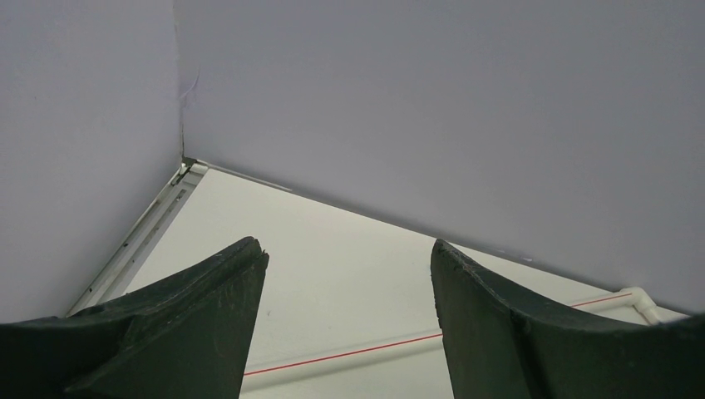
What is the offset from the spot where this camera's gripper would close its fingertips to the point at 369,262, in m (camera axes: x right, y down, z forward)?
(0.026, 0.084, 0.473)

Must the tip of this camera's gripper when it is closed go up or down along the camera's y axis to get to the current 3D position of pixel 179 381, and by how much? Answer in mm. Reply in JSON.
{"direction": "down", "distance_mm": 24}

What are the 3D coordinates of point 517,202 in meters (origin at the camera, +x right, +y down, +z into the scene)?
(0.282, -0.003, 0.633)

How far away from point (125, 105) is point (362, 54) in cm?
31.5

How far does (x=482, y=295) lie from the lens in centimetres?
8.6

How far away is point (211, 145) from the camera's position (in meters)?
0.650

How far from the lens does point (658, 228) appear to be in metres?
0.627

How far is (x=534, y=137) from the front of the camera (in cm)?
54.3

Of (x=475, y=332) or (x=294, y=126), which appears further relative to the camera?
(x=294, y=126)

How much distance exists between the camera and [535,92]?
0.495 metres

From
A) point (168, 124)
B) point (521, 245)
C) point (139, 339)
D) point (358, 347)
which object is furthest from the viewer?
point (521, 245)

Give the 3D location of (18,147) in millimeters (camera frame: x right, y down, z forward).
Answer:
(-305, -51, 322)

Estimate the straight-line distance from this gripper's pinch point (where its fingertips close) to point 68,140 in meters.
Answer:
0.389

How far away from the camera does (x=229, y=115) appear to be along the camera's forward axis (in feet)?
1.965

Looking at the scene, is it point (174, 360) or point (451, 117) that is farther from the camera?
point (451, 117)

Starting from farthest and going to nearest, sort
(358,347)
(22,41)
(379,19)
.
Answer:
(358,347) → (379,19) → (22,41)

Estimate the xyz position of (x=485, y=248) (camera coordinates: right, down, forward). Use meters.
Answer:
(0.260, 0.091, 0.729)

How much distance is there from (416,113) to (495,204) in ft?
0.766

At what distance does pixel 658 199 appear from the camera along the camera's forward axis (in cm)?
58.5

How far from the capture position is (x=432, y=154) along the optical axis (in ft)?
1.939

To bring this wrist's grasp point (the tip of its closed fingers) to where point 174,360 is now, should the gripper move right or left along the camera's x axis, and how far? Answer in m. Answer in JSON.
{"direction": "left", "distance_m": 0.036}

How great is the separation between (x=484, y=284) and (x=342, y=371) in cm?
44.7

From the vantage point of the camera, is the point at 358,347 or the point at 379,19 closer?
the point at 379,19

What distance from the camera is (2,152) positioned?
30.7 cm

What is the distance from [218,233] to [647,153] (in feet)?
2.197

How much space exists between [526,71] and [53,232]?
1.997 ft

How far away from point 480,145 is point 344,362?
380 mm
